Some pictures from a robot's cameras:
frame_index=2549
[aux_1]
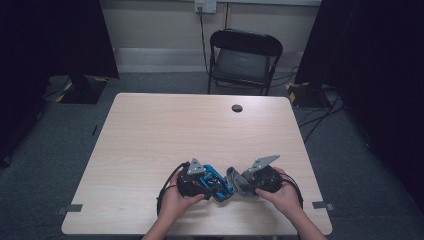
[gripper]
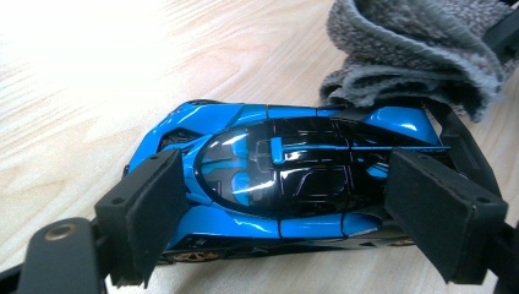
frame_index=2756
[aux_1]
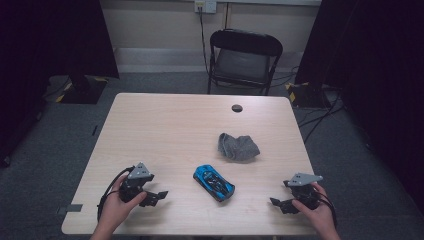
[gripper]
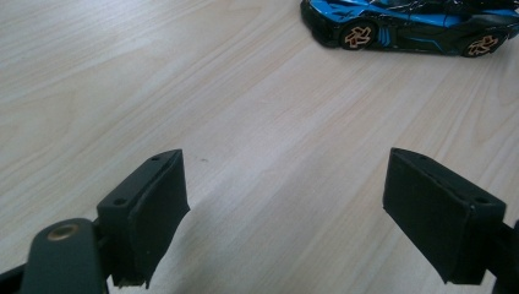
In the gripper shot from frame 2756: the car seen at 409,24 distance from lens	16.7cm.
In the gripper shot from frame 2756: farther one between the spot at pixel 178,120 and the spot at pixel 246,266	The spot at pixel 178,120.
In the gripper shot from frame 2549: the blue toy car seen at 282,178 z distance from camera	10.0cm.
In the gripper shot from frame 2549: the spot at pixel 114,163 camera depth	12.9cm.
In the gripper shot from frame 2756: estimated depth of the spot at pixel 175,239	11.7cm.
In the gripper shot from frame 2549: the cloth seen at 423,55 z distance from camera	9.5cm.
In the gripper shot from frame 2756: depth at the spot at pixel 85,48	16.0cm.
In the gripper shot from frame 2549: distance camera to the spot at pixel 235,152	11.0cm.
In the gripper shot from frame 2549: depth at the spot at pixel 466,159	11.2cm.
